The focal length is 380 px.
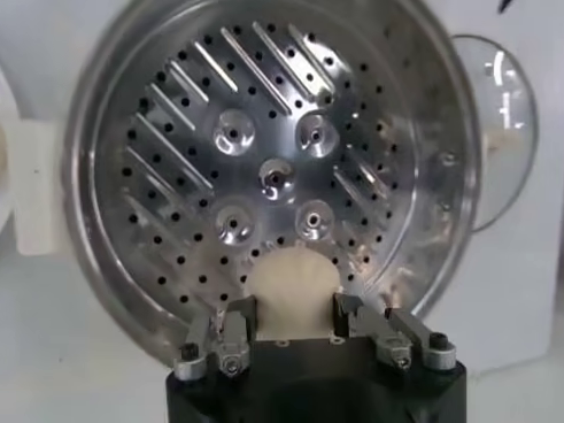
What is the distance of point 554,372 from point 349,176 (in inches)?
21.79

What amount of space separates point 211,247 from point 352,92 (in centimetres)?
17.9

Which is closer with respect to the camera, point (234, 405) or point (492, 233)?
point (234, 405)

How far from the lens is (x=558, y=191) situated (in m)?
0.619

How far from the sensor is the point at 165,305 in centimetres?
30.0

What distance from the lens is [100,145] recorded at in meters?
0.269

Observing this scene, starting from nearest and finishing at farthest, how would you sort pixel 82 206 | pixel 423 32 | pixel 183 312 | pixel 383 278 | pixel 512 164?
pixel 82 206
pixel 423 32
pixel 183 312
pixel 383 278
pixel 512 164

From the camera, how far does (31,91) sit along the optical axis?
379 mm

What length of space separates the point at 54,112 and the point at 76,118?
22.3cm

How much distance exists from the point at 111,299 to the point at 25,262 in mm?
251

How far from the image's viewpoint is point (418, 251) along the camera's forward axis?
13.38 inches

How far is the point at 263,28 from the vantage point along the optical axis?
297 millimetres

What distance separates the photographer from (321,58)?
31.7cm

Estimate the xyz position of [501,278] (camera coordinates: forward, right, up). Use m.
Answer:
(0.611, 0.355, -0.109)

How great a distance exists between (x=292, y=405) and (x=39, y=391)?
443 mm

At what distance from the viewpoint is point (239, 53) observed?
29.5cm

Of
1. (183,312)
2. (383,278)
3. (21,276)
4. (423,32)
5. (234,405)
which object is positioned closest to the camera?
(234,405)

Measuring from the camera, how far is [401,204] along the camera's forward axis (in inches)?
14.38

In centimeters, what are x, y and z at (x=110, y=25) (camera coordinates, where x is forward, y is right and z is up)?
(21.0, -9.6, 10.4)

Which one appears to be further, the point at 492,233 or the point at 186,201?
the point at 492,233

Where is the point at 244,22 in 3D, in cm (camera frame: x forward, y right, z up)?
(29.2, -2.9, 14.5)

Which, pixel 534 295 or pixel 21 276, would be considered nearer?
pixel 21 276

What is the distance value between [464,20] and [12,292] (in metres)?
0.668
